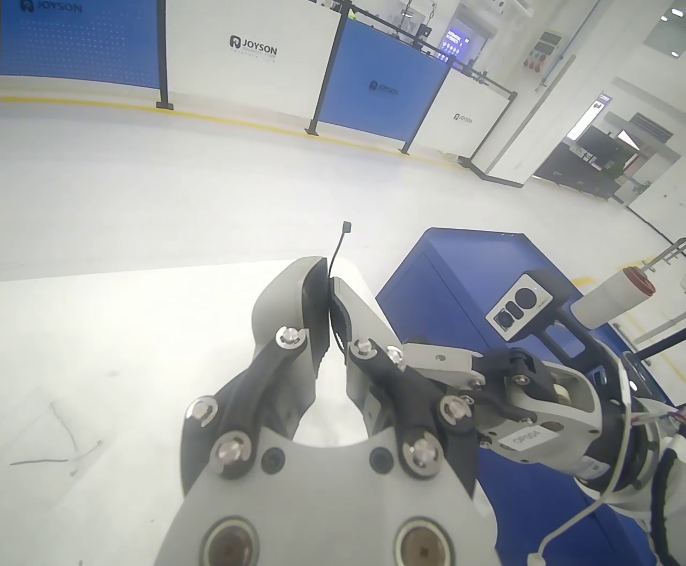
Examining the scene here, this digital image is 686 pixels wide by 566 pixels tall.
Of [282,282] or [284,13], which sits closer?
[282,282]

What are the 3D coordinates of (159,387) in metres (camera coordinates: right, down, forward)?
(-0.240, 0.144, 0.347)

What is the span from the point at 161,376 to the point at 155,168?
6.092ft

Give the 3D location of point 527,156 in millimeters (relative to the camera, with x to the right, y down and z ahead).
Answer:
(3128, -2042, 3935)

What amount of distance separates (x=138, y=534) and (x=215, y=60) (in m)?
3.016

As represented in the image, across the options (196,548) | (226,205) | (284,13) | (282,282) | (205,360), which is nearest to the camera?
(196,548)

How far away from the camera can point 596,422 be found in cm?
12.8

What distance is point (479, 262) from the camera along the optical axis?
576 mm

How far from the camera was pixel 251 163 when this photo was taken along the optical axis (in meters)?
2.093

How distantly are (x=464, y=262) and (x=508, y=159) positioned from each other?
4.529 meters

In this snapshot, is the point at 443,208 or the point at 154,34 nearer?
the point at 154,34

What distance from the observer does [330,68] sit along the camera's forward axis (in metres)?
2.479

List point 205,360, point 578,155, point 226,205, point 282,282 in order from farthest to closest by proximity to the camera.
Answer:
point 578,155 → point 226,205 → point 205,360 → point 282,282

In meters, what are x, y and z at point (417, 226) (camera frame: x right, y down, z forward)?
(0.778, -0.517, 2.332)

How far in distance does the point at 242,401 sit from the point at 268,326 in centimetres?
3.3

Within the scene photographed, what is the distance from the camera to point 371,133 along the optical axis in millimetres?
3178

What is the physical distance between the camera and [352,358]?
87 mm

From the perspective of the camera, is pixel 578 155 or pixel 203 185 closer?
pixel 203 185

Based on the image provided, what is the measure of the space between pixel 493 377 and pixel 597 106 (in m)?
6.857

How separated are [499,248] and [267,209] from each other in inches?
58.69

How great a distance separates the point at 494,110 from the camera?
11.514 feet

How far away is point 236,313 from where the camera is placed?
45.5 centimetres

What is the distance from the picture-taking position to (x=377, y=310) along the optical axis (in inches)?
22.42
